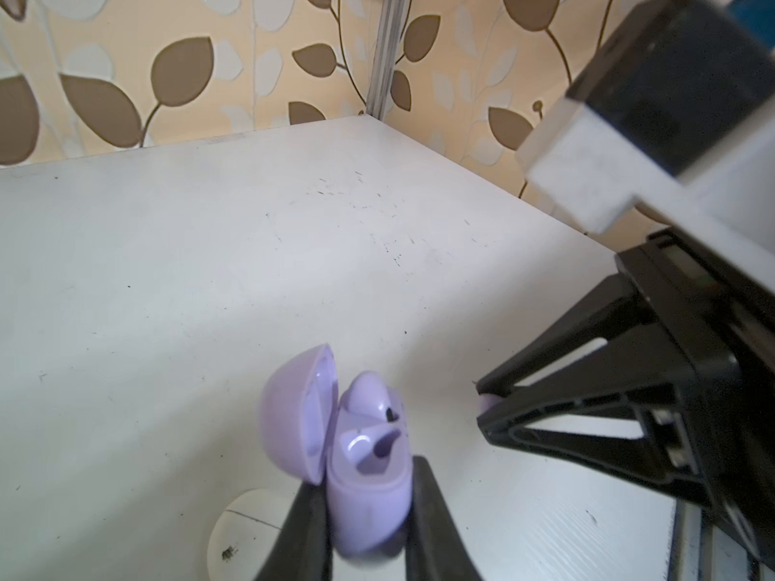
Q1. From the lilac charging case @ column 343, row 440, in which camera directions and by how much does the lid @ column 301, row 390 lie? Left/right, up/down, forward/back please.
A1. 0.011 m to the left, 0.012 m up, 0.001 m forward

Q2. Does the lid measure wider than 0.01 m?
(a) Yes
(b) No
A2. (a) Yes

